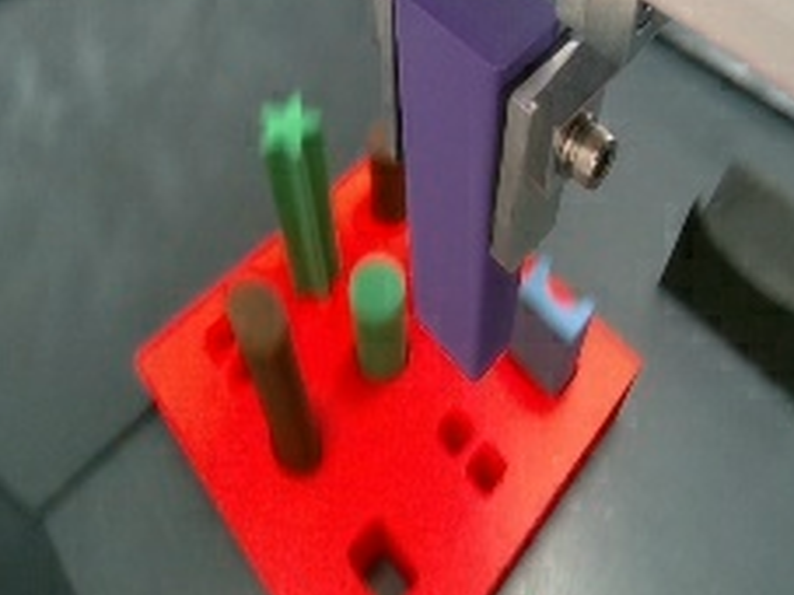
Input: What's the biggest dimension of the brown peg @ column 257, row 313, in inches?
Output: It's about 4.0 inches long.
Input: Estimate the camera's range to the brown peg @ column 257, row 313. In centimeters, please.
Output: Close to 24.3 centimeters.
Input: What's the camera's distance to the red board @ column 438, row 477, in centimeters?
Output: Estimated at 31.6 centimeters.
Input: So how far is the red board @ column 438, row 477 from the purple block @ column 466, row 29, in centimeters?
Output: It's about 23.3 centimeters.
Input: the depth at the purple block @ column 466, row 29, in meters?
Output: 0.117 meters or so.
